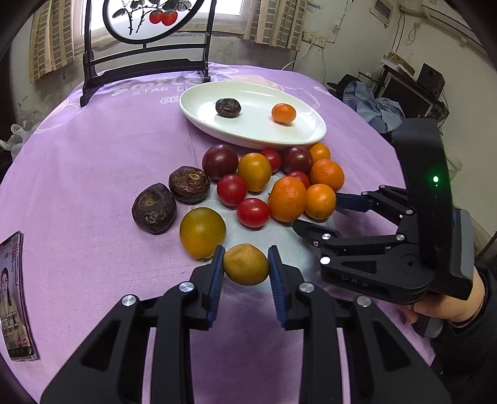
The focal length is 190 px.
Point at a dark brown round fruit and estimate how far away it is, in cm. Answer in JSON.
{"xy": [189, 183], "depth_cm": 17.8}
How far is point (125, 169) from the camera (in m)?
0.20
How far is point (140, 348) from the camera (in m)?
0.05
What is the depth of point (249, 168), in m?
0.19
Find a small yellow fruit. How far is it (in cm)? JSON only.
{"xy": [245, 265], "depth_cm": 10.5}
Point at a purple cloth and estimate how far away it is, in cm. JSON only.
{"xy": [242, 365], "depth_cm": 10.5}
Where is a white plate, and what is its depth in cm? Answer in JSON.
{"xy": [254, 129], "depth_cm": 28.6}
